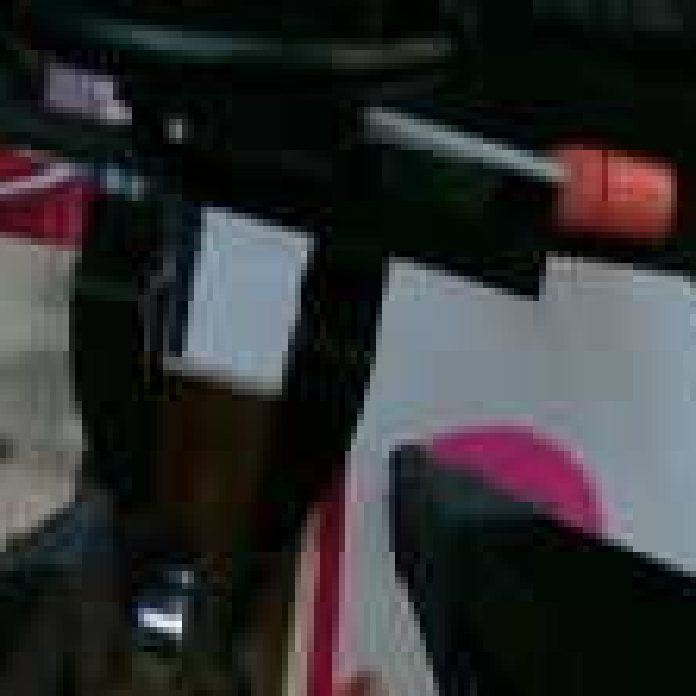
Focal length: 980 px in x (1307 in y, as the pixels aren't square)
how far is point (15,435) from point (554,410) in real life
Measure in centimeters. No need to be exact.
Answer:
Around 25 cm
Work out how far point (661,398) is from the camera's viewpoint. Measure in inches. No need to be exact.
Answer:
Around 18 in
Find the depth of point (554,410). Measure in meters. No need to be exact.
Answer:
Around 0.43 m
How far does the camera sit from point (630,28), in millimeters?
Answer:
Around 667 mm
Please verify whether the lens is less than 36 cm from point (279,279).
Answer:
Nope
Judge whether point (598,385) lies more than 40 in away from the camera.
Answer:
Nope
